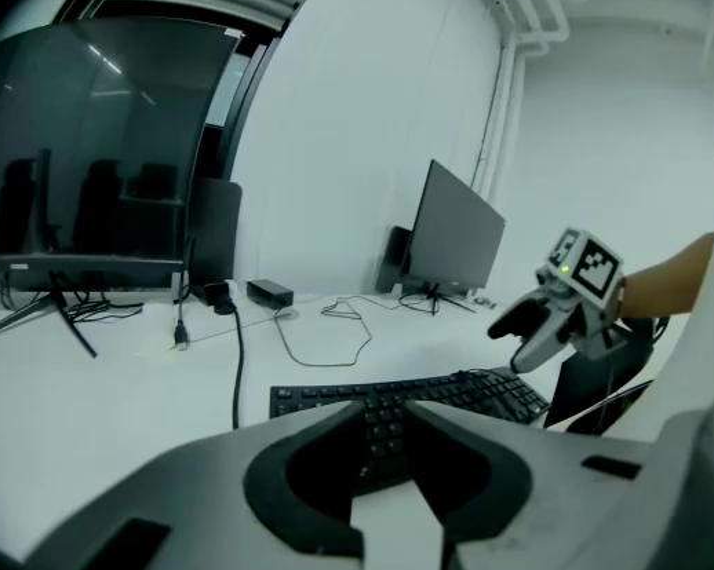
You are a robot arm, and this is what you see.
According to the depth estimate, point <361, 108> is 57.5 cm from the camera.
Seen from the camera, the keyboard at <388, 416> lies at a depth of 19.4 cm.
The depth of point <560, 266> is 17.1 cm.
